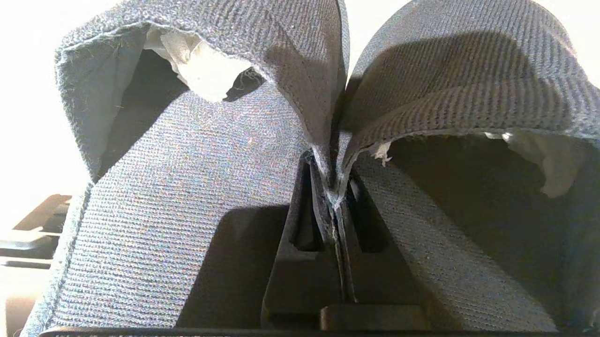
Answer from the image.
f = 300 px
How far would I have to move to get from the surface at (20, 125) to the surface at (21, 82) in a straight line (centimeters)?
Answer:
Looks like 7.3 cm.
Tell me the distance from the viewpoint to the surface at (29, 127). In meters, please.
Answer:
Estimated at 0.510 m.
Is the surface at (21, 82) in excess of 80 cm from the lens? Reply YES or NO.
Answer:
NO.
